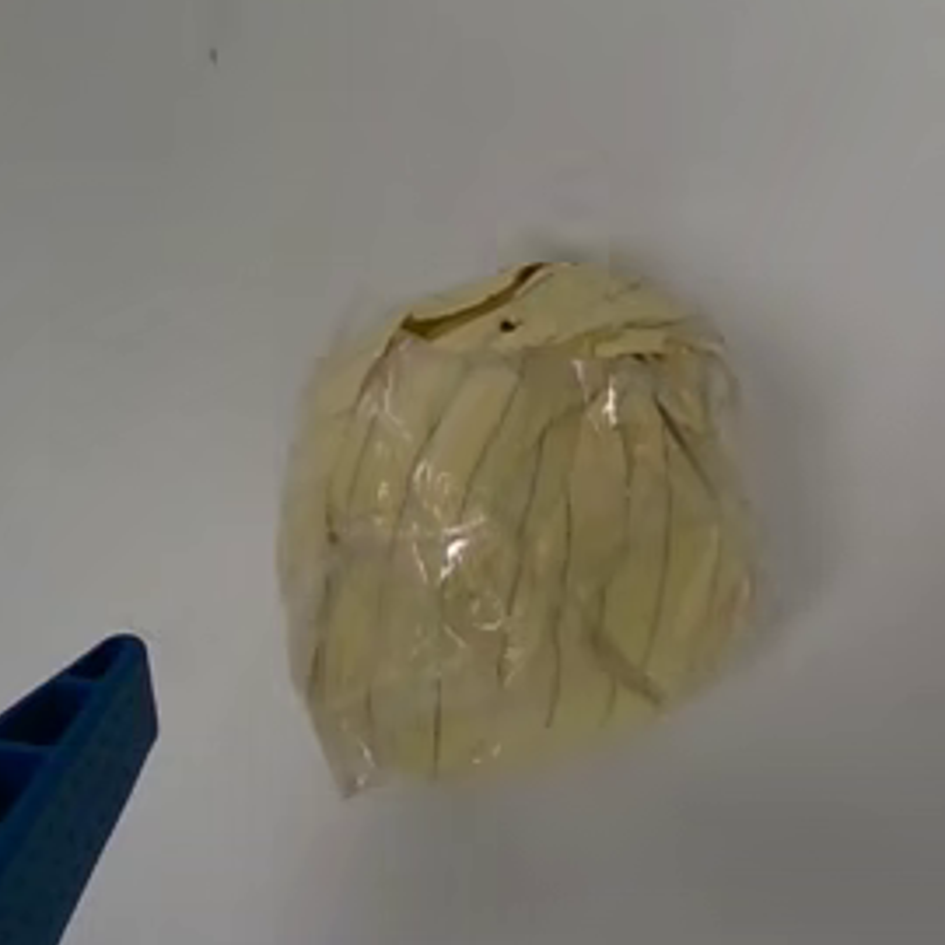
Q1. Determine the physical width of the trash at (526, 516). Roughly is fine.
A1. 6 cm

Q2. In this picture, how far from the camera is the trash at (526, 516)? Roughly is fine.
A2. 15 cm

